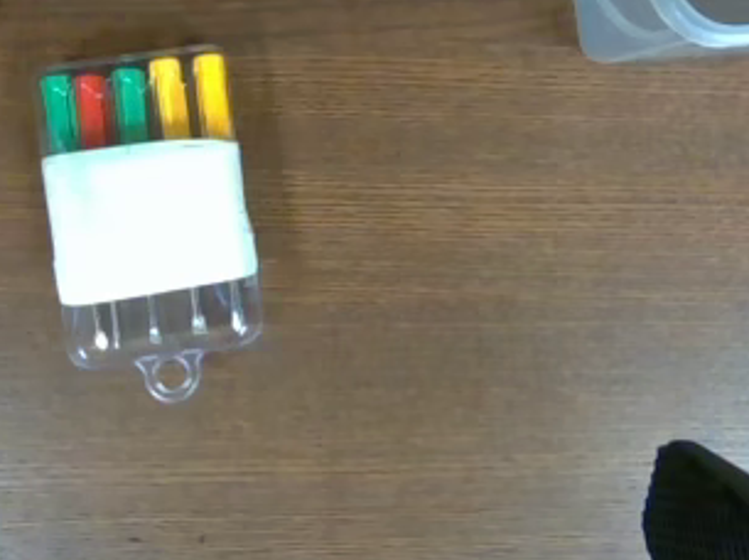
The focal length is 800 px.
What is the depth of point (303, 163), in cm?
30.9
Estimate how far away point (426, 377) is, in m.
0.310
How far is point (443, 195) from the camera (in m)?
0.310
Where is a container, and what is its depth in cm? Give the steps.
Pixel: (143, 182)
Endpoints: (129, 54), (172, 400)
Size in the image = √((172 - 129)² + (400 - 54)²) = 349 px
Physical size ≈ 13.2 cm
Depth = focal length · physical size / size in the image = 800 · 13.2 / 349 = 30.3 cm
